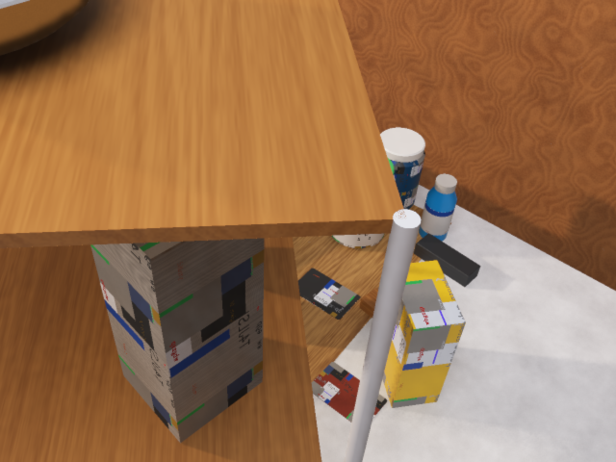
Find how much deeper point (614, 163) is than the box at (423, 338) in this image. (in inches) Answer in JSON.
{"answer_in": 15.2}

ok so point (64, 103) and point (479, 248), which one is further away from the camera in this shot
Answer in JSON.
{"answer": "point (479, 248)"}

Work out which of the block at (448, 259) and point (46, 98) is closer to the camera. Answer in JSON.
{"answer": "point (46, 98)"}

Which would the camera see as farther away: the card at (340, 391) or point (474, 264)? Answer in JSON.
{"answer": "point (474, 264)"}

